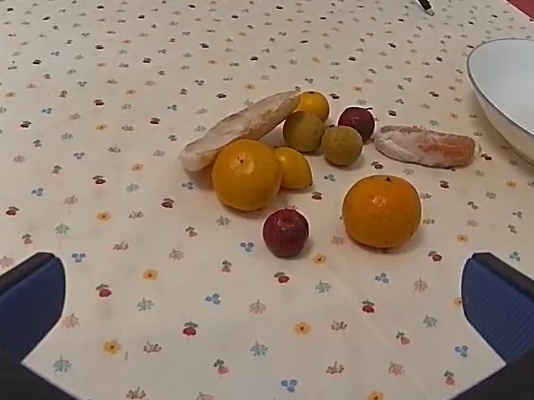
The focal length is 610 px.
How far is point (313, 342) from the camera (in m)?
0.266
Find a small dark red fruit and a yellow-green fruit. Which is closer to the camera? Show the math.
Small dark red fruit: pixel (284, 226), depth: about 30.7 cm
Yellow-green fruit: pixel (343, 142), depth: about 37.6 cm
Comparison: 30.7 < 37.6
Closer: small dark red fruit
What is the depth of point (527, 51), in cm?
50.5
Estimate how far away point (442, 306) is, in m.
0.292
